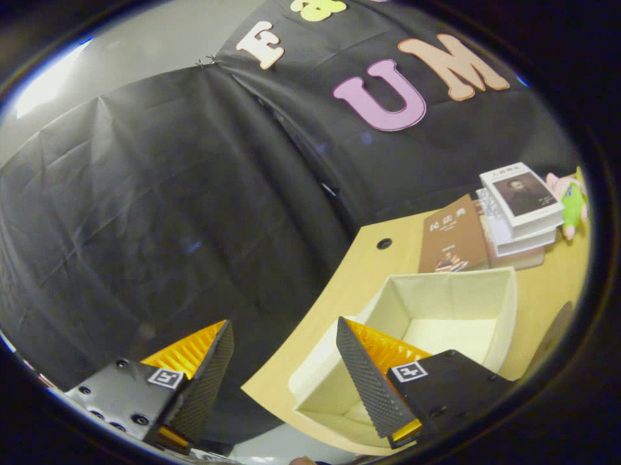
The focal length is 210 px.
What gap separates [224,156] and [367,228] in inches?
25.72

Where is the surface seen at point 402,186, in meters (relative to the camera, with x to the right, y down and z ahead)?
(0.395, -0.225, 0.825)

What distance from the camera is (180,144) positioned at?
0.630 meters

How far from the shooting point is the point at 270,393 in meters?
0.372

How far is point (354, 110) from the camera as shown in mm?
707

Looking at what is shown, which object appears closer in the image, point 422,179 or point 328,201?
point 422,179

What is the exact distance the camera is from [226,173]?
28.79 inches

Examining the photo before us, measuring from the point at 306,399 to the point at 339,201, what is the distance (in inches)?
37.48

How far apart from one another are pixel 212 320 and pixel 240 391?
16.18 inches

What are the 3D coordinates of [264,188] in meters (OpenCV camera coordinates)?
(-0.177, -0.200, 0.810)

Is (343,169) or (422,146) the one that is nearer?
(422,146)

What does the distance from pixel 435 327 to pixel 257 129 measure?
1010mm

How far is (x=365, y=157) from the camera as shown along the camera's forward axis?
2.754 feet

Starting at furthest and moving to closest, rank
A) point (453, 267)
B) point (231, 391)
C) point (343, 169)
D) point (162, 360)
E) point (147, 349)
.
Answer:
point (343, 169) → point (231, 391) → point (147, 349) → point (453, 267) → point (162, 360)

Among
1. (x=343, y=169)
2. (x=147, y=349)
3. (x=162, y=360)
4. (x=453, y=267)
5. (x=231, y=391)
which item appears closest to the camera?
(x=162, y=360)

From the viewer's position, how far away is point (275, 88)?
0.778 m

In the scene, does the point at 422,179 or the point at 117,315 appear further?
the point at 422,179

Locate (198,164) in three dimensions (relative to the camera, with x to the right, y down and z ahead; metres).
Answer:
(-0.402, -0.296, 0.669)

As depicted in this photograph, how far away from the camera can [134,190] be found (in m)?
0.513

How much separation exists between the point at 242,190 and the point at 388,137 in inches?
24.42

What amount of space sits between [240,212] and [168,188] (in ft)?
0.936

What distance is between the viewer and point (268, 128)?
83.8cm

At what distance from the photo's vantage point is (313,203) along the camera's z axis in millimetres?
918
